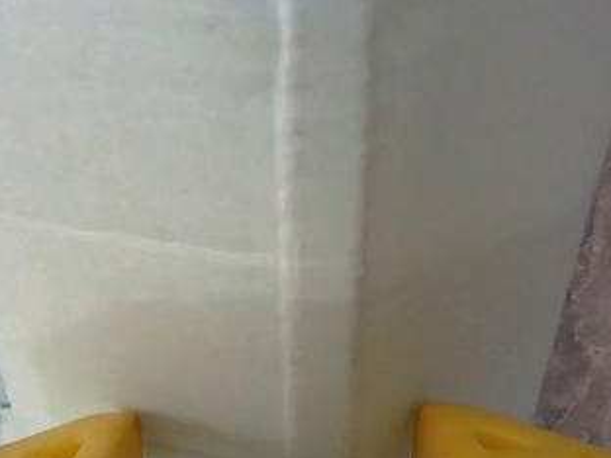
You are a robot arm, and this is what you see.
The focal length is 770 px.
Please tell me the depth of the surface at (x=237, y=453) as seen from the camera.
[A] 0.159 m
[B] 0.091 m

B

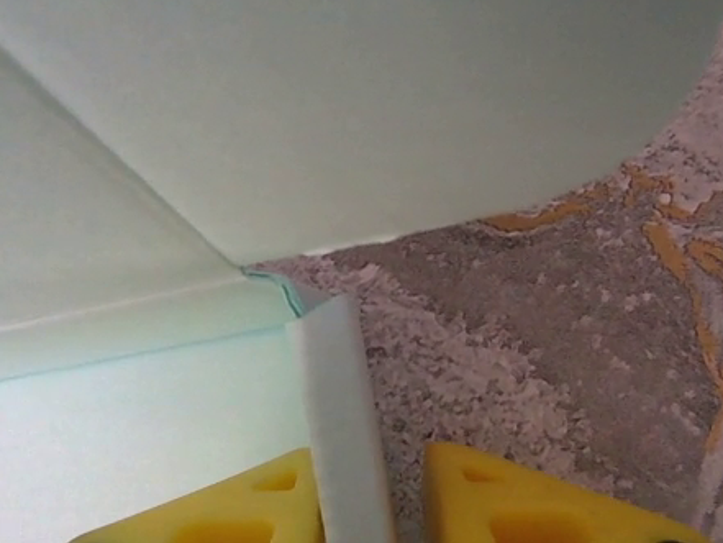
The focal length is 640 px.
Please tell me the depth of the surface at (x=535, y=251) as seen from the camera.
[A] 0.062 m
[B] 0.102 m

B

